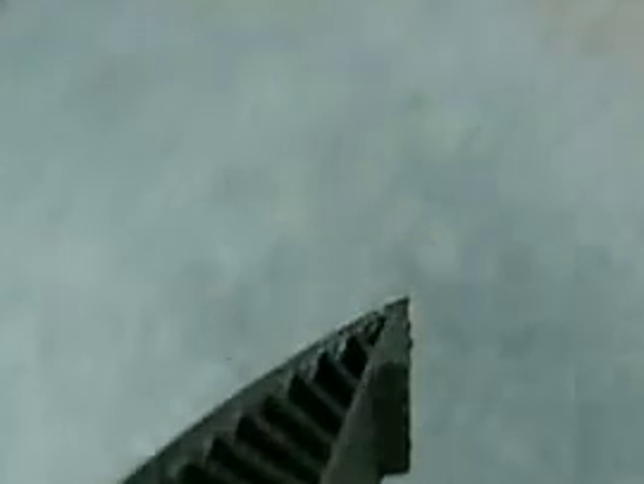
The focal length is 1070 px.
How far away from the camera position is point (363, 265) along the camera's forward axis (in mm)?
281

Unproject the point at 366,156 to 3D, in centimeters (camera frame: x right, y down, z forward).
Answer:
(1.2, -2.4, 30.7)

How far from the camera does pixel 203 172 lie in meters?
0.326

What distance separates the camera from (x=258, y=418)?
10.9 cm

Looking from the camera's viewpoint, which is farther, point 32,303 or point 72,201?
point 72,201

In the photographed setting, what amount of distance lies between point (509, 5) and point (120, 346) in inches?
6.00

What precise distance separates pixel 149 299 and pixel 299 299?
0.044 metres

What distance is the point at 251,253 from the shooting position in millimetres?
298

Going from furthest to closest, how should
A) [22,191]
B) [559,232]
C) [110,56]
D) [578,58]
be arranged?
1. [110,56]
2. [22,191]
3. [578,58]
4. [559,232]

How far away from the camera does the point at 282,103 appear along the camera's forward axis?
1.094ft

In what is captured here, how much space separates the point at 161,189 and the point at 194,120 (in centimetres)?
2.8

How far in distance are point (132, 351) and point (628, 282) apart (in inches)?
5.07

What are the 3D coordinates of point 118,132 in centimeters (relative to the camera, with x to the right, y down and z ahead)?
(-6.4, -3.5, 35.3)

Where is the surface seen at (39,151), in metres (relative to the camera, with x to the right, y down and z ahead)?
(-0.090, -0.029, 0.359)

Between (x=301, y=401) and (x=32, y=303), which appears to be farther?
(x=32, y=303)

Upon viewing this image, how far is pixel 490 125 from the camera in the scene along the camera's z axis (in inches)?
11.70

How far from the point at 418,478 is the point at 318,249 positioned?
0.248ft

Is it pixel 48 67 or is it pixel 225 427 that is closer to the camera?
pixel 225 427

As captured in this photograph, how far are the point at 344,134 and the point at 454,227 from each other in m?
0.054

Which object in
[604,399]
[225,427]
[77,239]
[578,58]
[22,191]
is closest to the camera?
[225,427]

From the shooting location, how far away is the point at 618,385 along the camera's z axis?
233mm

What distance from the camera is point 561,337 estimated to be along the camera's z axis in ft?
0.807

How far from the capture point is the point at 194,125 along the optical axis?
342 millimetres
